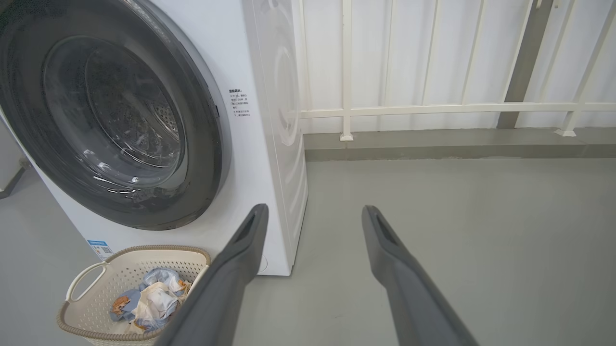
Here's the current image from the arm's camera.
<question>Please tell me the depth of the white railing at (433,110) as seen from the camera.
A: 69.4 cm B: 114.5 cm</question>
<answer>B</answer>
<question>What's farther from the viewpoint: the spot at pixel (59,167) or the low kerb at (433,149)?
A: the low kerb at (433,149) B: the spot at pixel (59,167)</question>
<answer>A</answer>
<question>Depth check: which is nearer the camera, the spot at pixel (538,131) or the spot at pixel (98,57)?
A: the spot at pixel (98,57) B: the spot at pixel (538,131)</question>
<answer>A</answer>
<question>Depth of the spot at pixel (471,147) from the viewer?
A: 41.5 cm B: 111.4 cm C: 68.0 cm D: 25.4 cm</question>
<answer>B</answer>
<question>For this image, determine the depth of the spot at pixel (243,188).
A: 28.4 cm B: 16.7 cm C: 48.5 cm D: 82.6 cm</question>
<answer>C</answer>
